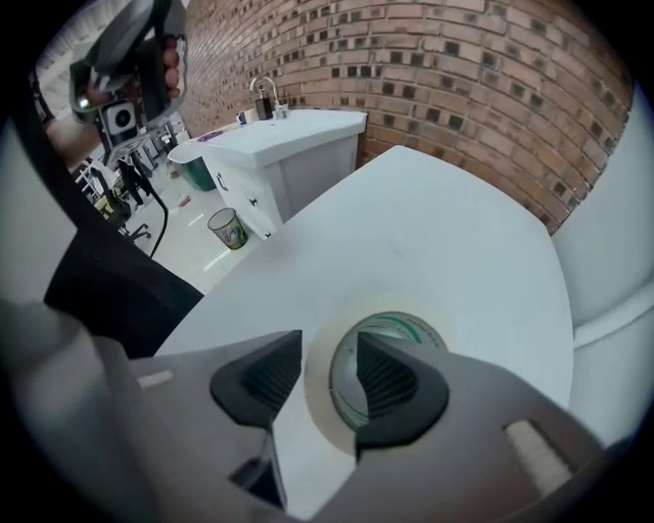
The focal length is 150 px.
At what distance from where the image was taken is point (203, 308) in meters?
0.161

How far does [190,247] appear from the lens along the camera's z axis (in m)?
1.226

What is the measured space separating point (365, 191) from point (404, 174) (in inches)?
5.56

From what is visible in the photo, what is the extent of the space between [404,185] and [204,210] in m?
2.095

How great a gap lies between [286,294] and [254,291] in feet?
0.135

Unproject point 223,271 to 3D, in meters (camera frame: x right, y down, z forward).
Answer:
(-0.840, 0.101, 1.077)

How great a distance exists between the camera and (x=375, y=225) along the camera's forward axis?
23.3cm

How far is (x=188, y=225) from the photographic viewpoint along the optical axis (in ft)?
4.628

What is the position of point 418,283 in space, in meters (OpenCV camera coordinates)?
(0.111, 0.032, 0.179)

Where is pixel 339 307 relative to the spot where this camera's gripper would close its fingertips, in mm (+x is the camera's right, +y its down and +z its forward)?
(18, 2, 59)

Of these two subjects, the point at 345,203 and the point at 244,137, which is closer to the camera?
the point at 345,203

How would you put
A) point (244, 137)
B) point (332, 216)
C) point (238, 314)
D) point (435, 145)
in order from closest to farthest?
point (238, 314) → point (332, 216) → point (435, 145) → point (244, 137)

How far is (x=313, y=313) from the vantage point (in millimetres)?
163

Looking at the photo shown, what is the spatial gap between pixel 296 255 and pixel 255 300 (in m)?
0.077

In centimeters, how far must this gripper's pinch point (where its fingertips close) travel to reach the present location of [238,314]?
11.5

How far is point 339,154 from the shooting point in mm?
541

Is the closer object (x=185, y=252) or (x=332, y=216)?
(x=332, y=216)

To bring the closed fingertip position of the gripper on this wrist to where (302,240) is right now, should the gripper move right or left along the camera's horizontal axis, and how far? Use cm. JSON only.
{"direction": "left", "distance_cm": 3.2}

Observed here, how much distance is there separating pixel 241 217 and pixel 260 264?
0.996 m

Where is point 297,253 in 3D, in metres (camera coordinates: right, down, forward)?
(-0.043, -0.006, 0.206)

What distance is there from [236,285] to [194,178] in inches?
99.87

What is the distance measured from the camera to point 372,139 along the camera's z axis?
1.774ft

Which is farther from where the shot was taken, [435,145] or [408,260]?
[435,145]

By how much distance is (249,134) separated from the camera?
491 millimetres

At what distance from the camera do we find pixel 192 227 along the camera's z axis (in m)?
1.384

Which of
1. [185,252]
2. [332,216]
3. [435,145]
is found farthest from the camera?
[185,252]

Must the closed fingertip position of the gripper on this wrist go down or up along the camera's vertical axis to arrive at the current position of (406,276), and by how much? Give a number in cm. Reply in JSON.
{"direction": "up", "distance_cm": 3.0}
